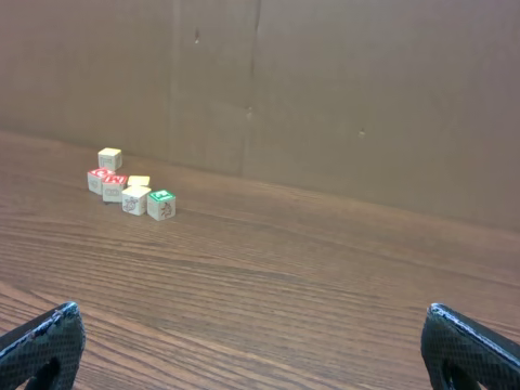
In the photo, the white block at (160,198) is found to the left of the gripper.
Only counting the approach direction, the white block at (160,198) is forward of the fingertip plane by 14.1 in.
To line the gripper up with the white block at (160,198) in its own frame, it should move 4.9 in to the left and 5.3 in down.
